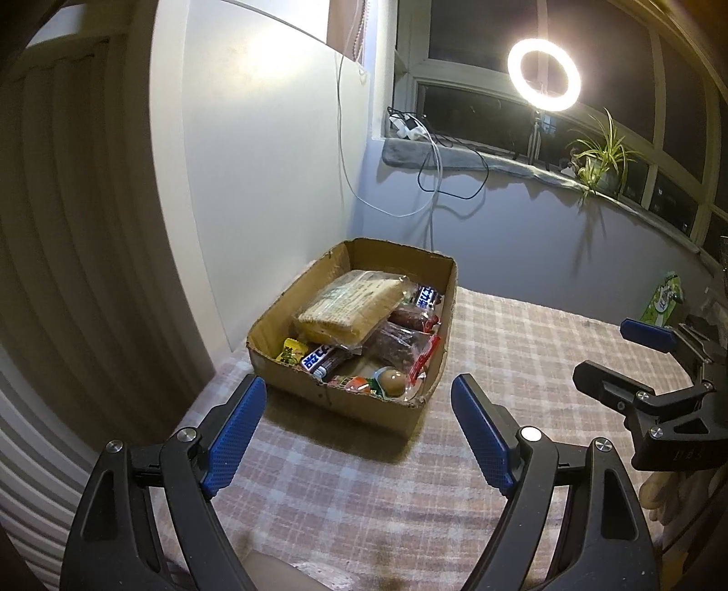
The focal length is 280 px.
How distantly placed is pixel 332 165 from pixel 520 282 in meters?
0.666

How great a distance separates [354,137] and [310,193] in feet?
0.843

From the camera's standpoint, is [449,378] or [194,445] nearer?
[194,445]

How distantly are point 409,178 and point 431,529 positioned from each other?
2.550 feet

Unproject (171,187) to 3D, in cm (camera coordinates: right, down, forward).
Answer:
(-14.9, -9.1, 17.2)

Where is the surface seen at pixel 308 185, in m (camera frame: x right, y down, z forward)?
(-0.084, -0.195, 0.437)

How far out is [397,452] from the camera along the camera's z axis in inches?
8.58

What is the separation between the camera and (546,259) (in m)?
0.721

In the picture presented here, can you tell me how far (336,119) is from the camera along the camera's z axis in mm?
465

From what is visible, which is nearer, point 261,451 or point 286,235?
point 261,451

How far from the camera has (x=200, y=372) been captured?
288mm

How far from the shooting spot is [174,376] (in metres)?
0.349

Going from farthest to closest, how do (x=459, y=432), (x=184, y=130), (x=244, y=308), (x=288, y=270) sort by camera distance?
1. (x=288, y=270)
2. (x=244, y=308)
3. (x=459, y=432)
4. (x=184, y=130)

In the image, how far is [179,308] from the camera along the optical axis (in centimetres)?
23.0

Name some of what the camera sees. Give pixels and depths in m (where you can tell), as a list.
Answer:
- cardboard box (350, 328): 0.255 m
- wrapped egg (393, 379): 0.260 m
- dark sausage (412, 318): 0.310 m
- potted plant (600, 159)
- ring light (543, 75)
- yellow packet (290, 353): 0.287 m

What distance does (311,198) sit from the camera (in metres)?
0.460

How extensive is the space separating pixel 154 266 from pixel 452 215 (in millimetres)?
742

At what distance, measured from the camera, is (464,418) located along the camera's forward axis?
0.095 metres
